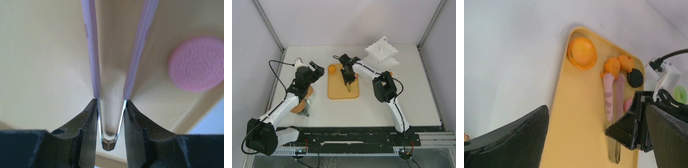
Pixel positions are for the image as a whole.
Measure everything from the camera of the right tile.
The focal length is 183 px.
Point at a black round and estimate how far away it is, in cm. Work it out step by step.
Pixel: (635, 77)
Endpoints: (635, 68), (635, 88)
Size in pixels = 88 - 68 = 20 px
True size ≈ 4.8 cm
Distance from the camera = focal length · true size / size in pixels = 183 · 4.8 / 20 = 43.9 cm
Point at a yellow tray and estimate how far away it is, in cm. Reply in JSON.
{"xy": [579, 146], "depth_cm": 33.8}
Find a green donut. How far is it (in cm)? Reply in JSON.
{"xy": [680, 94], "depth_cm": 52.2}
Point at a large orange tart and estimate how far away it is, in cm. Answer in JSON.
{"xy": [581, 52], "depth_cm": 35.0}
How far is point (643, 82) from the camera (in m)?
0.470
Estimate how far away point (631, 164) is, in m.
0.407
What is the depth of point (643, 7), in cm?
53.4
